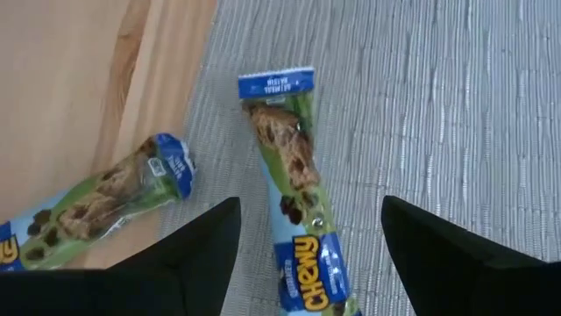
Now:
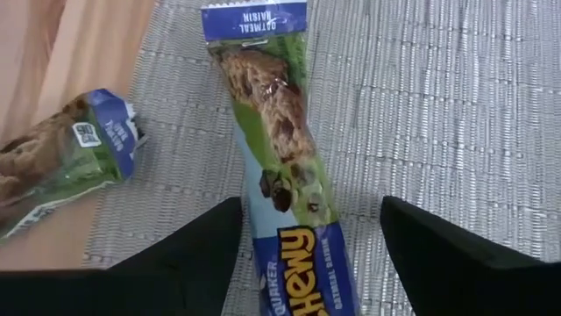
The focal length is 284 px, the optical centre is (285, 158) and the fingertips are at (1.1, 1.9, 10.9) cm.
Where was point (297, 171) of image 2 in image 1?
[306, 196]
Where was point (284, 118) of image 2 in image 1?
[297, 158]
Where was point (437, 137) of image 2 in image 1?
[411, 168]
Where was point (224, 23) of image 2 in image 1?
[254, 86]
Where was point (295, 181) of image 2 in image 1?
[305, 203]
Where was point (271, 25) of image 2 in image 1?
[287, 87]
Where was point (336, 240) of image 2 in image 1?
[333, 245]
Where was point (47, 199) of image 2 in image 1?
[129, 212]
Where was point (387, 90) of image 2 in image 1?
[374, 133]
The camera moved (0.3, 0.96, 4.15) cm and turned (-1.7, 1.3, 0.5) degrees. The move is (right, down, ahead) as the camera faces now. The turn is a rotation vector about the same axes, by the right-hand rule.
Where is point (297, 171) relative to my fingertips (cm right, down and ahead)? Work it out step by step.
Match in image 1: (306, 196)
Lens distortion: small
Corrected for the turn = (306, 196) rotated by (1.7, -1.3, -0.5) degrees = (300, 187)
Shift in y = 187 - 171 = 16 px
Pixels from centre = 187 - 158 = 29 px
Depth = (focal length * move down - pixels from centre * move ahead) / shift = (284 * 0.96 - 29 * 4.15) / 16 = (272.64 - 120.35) / 16 = 152.29 / 16 = 9.5 cm
Right of the camera = (x - centre x) * depth / focal length = (297 - 285) * 9.5 / 284 = 0.4 cm
Down from the camera = (y - centre y) * depth / focal length = (171 - 158) * 9.5 / 284 = 0.4 cm
Offset = (right, down, depth) - fingertips = (0.4, 0.4, 9.5) - (1.1, 1.9, 10.9) = (-0.7, -1.5, -1.4) cm
Would the fingertips close on that exact spot? maybe
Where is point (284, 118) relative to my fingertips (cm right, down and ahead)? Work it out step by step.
Match in image 1: (297, 158)
Lens distortion: small
Corrected for the turn = (297, 158) rotated by (1.7, -1.3, -0.5) degrees = (291, 149)
Shift in y = 149 - 118 = 31 px
Pixels from centre = 149 - 158 = -9 px
Depth = (focal length * move down - pixels from centre * move ahead) / shift = (284 * 0.96 - (-9) * 4.15) / 31 = (272.64 - (-37.35)) / 31 = 309.99 / 31 = 10.0 cm
Right of the camera = (x - centre x) * depth / focal length = (284 - 285) * 10.0 / 284 = 0.0 cm
Down from the camera = (y - centre y) * depth / focal length = (118 - 158) * 10.0 / 284 = -1.4 cm
Offset = (right, down, depth) - fingertips = (0.0, -1.4, 10.0) - (1.1, 1.9, 10.9) = (-1.1, -3.3, -0.9) cm
Would the fingertips close on that exact spot? no
